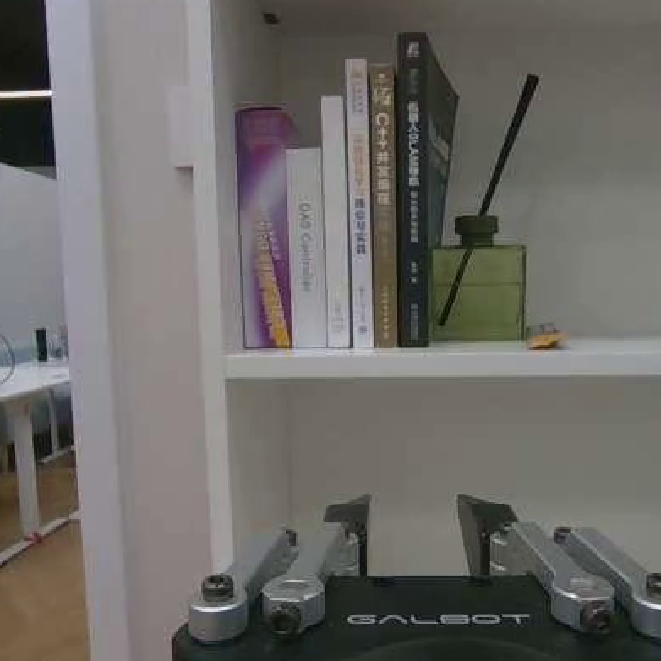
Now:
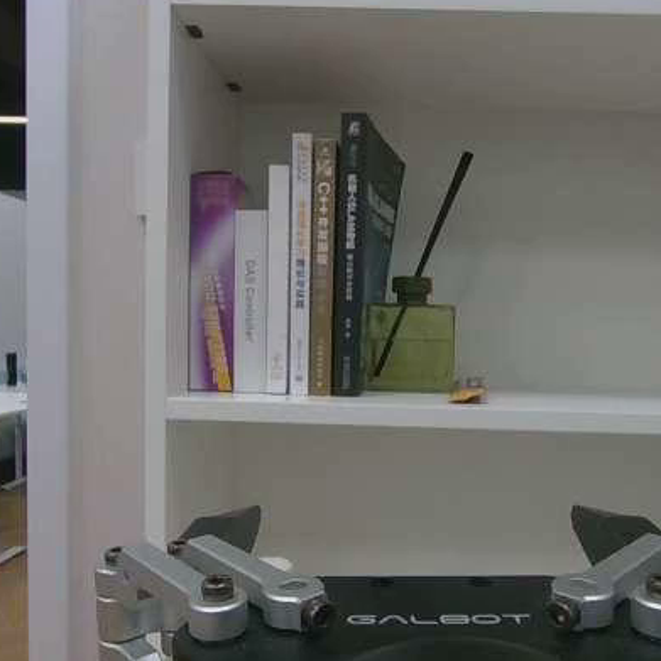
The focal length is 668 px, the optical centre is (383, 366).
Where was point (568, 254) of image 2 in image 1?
[639, 186]
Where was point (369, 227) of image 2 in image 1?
[430, 162]
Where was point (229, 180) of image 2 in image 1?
[277, 116]
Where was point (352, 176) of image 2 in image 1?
[413, 104]
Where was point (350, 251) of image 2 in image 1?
[414, 187]
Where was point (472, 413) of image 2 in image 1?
[551, 359]
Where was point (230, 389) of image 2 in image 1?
[289, 344]
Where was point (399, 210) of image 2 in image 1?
[454, 146]
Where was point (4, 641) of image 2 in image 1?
[54, 610]
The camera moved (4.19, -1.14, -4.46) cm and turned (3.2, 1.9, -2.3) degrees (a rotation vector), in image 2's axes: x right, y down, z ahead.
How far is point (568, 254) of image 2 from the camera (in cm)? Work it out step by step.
In image 1: (639, 186)
Lens distortion: small
Corrected for the turn = (639, 186) rotated by (-3.2, -1.9, 2.3) degrees = (617, 237)
Shift in x = 617 − 568 = 49 px
Pixels from centre = 617 − 383 = 234 px
Depth = (focal length × move right − pixels from centre × move ahead) / shift = (668 × 4.19 − 234 × (-4.46)) / 49 = (2798.92 − (-1043.64)) / 49 = 3842.56 / 49 = 78.4 cm
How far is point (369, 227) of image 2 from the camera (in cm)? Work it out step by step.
In image 1: (430, 162)
Lens distortion: small
Corrected for the turn = (430, 162) rotated by (-3.2, -1.9, 2.3) degrees = (415, 204)
Shift in x = 415 − 369 = 46 px
Pixels from centre = 415 − 383 = 32 px
Depth = (focal length × move right − pixels from centre × move ahead) / shift = (668 × 4.19 − 32 × (-4.46)) / 46 = (2798.92 − (-142.72)) / 46 = 2941.64 / 46 = 63.9 cm
